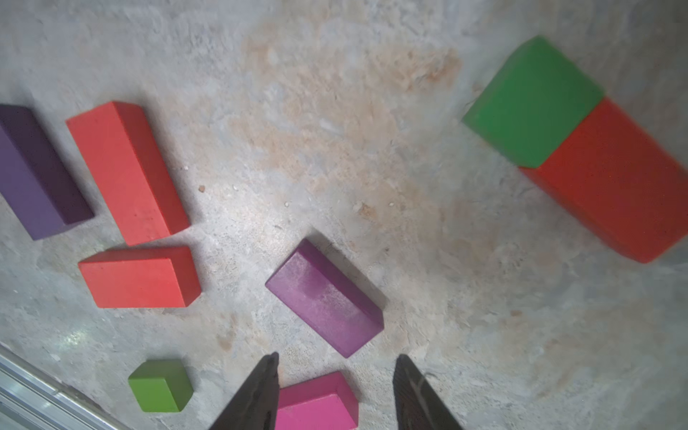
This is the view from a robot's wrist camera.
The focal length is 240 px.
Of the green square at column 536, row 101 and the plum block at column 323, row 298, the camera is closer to the green square.
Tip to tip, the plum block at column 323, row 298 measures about 0.06 m.
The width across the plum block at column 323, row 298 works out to 0.03 m.
